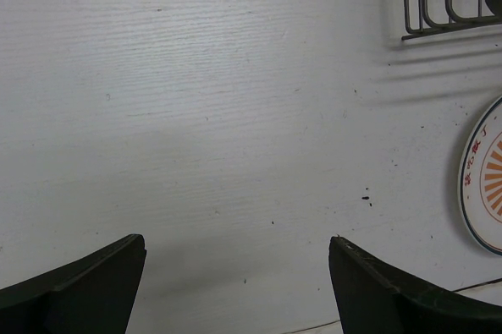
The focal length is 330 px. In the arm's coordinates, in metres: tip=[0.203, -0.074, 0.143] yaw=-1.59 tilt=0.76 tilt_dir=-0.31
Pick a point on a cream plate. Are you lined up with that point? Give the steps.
Cream plate: pixel (491, 177)
Spot straight below the gripper: (199, 200)
Offset right in the image ≈ 0.299 m
Offset up in the image ≈ 0.016 m
Image right, in the arm's axes = (cos(yaw), sin(yaw)) = (cos(-1.59), sin(-1.59)) = (-0.019, -1.000)
Image up, in the arm's axes = (-sin(yaw), cos(yaw)) = (1.000, -0.019)
Move = offset right × image right + offset up × image up = 0.299 × (-0.019, -1.000) + 0.016 × (1.000, -0.019) = (0.010, -0.299) m
Target = tip + move = (0.203, -0.074) + (0.010, -0.299) = (0.213, -0.373) m
Distance to move = √(0.010² + (-0.299)²) = 0.299 m
Lined up (within 0.02 m)? 0.299 ≥ 0.02, so no
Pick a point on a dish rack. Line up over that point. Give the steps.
Dish rack: pixel (434, 17)
Spot straight below the gripper: (199, 200)
Offset right in the image ≈ 0.214 m
Offset up in the image ≈ 0.161 m
Image right, in the arm's axes = (cos(yaw), sin(yaw)) = (cos(-1.59), sin(-1.59)) = (-0.019, -1.000)
Image up, in the arm's axes = (-sin(yaw), cos(yaw)) = (1.000, -0.019)
Move = offset right × image right + offset up × image up = 0.214 × (-0.019, -1.000) + 0.161 × (1.000, -0.019) = (0.157, -0.217) m
Target = tip + move = (0.203, -0.074) + (0.157, -0.217) = (0.360, -0.291) m
Distance to move = √(0.157² + (-0.217)²) = 0.268 m
Already lined up (within 0.02 m)? 0.268 ≥ 0.02, so no
